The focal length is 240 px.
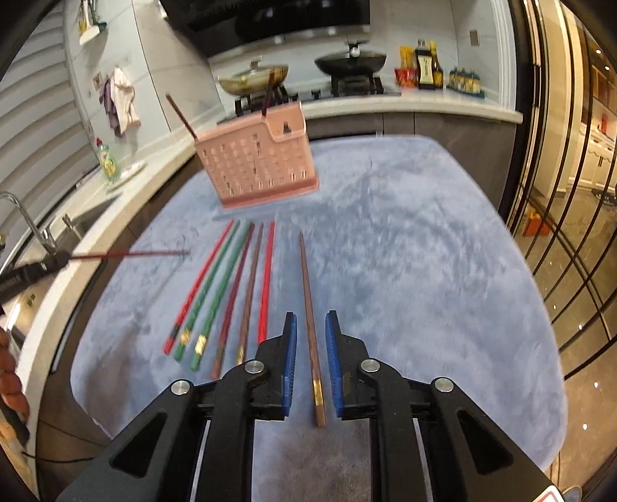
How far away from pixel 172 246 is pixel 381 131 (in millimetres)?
772

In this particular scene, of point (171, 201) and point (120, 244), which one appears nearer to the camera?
point (120, 244)

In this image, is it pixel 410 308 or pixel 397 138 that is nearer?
pixel 410 308

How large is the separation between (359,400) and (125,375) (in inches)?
12.28

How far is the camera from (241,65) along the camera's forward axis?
1.038 metres

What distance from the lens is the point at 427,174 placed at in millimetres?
378

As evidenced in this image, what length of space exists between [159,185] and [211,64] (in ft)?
3.328

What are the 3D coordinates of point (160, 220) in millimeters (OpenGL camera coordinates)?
(-342, 73, -482)

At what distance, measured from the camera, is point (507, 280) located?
200mm

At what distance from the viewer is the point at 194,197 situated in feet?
1.701

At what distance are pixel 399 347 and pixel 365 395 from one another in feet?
0.466

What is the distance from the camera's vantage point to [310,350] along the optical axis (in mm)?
206

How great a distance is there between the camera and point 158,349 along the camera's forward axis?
23.5 cm

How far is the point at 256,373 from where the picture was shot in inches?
2.82

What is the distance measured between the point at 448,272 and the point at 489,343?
9.1 cm

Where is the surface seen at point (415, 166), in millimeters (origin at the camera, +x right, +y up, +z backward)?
(202, 162, -408)

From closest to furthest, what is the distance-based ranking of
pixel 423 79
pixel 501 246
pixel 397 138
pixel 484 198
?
pixel 501 246
pixel 484 198
pixel 397 138
pixel 423 79

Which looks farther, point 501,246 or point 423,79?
point 423,79

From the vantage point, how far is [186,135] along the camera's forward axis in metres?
0.875

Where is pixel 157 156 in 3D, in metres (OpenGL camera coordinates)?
(-0.589, 0.372, -0.757)

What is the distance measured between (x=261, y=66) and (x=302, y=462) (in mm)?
1213

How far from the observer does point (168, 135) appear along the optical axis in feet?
2.602

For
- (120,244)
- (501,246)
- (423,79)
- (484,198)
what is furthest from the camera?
(423,79)
